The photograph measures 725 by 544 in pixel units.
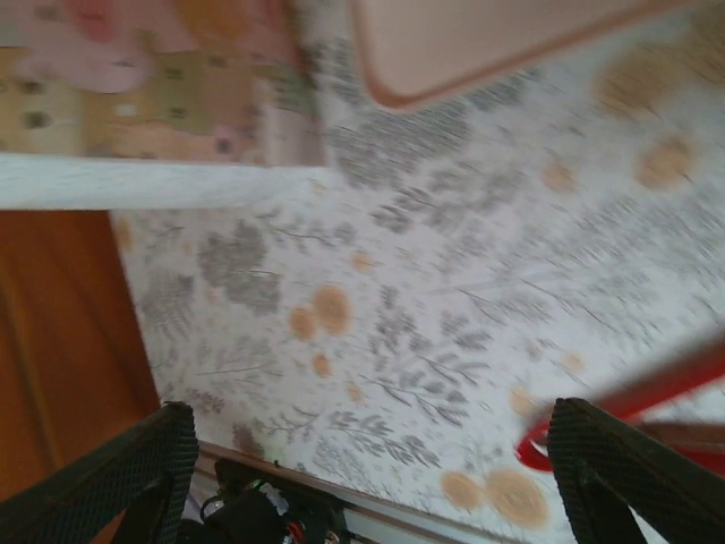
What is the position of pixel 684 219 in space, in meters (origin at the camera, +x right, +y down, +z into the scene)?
(0.140, -0.025, 0.190)

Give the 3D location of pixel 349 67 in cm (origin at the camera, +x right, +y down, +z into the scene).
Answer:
(-1.0, -13.6, 28.6)

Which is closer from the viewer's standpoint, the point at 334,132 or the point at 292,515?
the point at 334,132

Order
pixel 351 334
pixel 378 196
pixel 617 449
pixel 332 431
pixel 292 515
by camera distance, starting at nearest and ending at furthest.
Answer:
pixel 617 449 < pixel 378 196 < pixel 351 334 < pixel 332 431 < pixel 292 515

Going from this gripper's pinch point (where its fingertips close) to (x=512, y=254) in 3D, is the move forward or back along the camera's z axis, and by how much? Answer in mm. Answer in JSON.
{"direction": "forward", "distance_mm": 148}

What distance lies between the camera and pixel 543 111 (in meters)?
0.22

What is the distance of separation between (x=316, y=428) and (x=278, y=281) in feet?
0.44

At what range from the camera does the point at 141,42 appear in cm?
19.8

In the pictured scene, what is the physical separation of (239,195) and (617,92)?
248mm

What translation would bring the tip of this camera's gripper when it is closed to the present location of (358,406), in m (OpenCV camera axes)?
(-0.007, 0.071, 0.254)

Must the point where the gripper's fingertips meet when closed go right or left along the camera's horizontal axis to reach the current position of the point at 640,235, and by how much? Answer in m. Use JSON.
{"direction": "right", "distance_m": 0.126}

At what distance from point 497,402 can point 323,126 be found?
0.716ft

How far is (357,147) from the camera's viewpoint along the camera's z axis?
0.30m

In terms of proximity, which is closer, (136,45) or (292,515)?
(136,45)

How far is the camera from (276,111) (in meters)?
0.27

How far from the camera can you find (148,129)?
0.20 metres

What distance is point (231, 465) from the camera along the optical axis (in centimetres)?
49.4

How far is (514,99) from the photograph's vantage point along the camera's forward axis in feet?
0.74

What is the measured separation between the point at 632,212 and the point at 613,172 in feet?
0.07

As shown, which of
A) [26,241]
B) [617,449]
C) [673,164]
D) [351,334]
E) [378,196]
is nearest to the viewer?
[617,449]

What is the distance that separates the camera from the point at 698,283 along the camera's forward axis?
0.19 m

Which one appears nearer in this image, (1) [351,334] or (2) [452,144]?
(2) [452,144]

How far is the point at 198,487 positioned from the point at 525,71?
1.927 feet

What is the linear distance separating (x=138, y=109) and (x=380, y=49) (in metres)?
0.14

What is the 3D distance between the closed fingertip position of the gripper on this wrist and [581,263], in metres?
0.17

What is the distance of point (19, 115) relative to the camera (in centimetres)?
16.5

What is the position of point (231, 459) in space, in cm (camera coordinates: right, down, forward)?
(-15.1, 20.8, 49.8)
